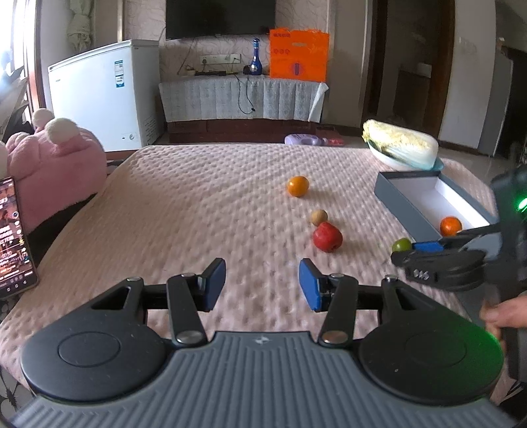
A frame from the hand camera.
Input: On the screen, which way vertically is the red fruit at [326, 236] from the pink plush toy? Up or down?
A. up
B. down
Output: B
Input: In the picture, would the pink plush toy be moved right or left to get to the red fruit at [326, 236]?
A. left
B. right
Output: B
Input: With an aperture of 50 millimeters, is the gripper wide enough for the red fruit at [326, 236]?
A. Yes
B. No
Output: A
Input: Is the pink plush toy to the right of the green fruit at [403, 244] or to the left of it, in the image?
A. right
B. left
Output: B
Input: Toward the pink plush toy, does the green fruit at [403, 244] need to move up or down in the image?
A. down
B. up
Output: B
